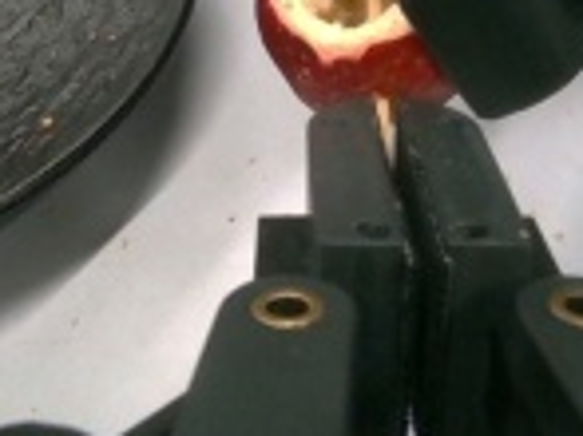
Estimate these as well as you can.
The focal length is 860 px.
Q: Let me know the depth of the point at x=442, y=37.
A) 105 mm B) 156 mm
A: A)
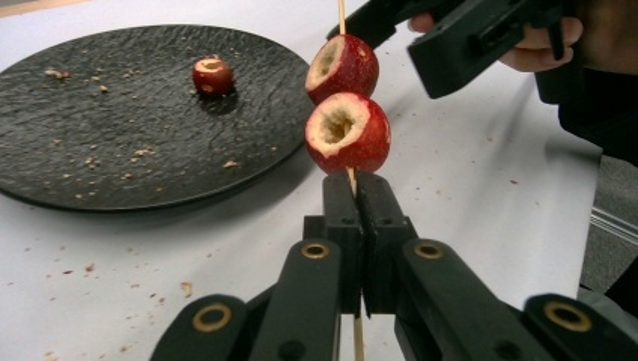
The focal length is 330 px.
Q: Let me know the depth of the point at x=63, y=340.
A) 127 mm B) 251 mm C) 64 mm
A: A)
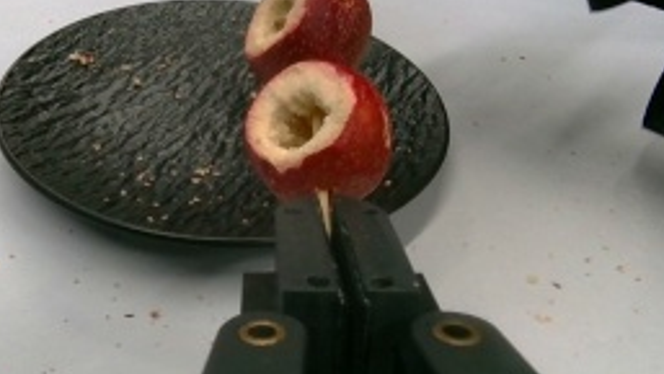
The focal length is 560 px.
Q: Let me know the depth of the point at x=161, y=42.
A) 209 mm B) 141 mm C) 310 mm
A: C)
